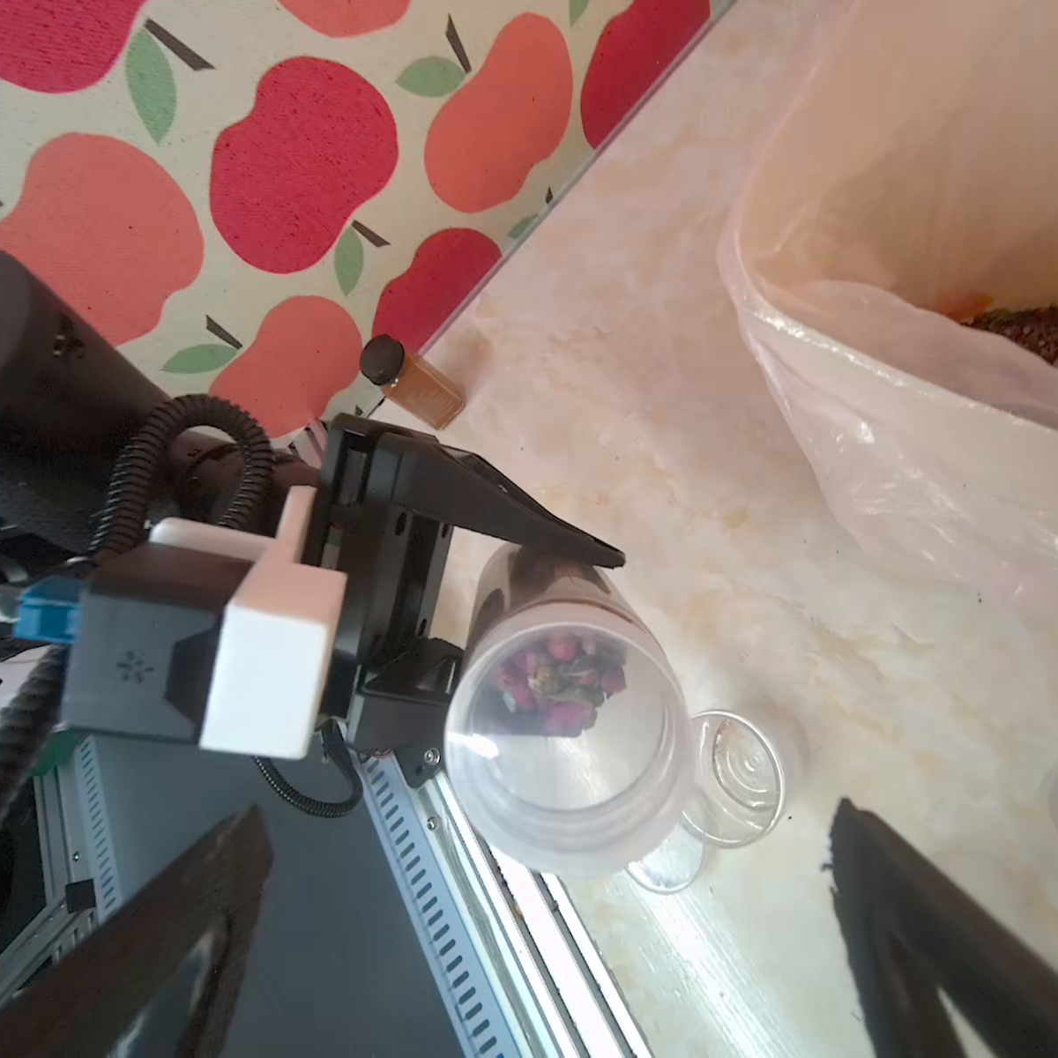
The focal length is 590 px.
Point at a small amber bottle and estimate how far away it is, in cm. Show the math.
Position in the image: (401, 372)
Edge pixels: (364, 347), (455, 415)
Span in pixels = sqrt((455 - 364)^2 + (415 - 347)^2) = 114 px
Physical span: about 11.0 cm
Depth = focal length * physical span / span in pixels = 590 * 11.0 / 114 = 56.9 cm
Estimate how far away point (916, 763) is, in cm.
37.1
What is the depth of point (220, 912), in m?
0.089
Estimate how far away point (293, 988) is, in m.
0.528
